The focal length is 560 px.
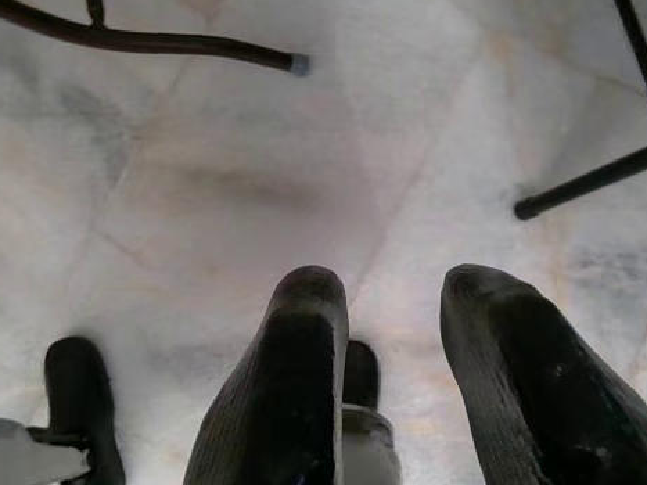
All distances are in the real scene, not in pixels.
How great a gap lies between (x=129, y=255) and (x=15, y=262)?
0.14m

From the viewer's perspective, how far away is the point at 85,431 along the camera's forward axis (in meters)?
0.62

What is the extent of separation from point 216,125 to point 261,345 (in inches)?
25.38

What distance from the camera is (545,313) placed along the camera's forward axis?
0.237ft

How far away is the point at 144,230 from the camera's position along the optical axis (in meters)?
0.68

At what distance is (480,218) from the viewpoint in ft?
2.15

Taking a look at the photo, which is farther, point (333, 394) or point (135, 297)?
point (135, 297)

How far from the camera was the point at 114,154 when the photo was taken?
691 mm

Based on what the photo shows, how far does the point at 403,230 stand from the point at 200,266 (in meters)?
0.24

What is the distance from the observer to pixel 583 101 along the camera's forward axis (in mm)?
666

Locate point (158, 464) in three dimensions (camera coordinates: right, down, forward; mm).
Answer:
(-188, 255, 643)

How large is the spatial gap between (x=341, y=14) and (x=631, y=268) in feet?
1.51

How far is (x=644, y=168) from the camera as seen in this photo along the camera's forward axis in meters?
0.50

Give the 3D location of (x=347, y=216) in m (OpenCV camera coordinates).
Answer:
(0.028, -0.030, 0.663)

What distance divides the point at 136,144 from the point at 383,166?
11.87 inches

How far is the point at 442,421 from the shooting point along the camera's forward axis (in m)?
0.63

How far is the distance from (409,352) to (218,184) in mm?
300

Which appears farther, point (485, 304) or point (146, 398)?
point (146, 398)

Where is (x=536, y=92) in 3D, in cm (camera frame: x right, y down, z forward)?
(25.7, -18.1, 67.0)

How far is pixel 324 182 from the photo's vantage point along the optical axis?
669 mm
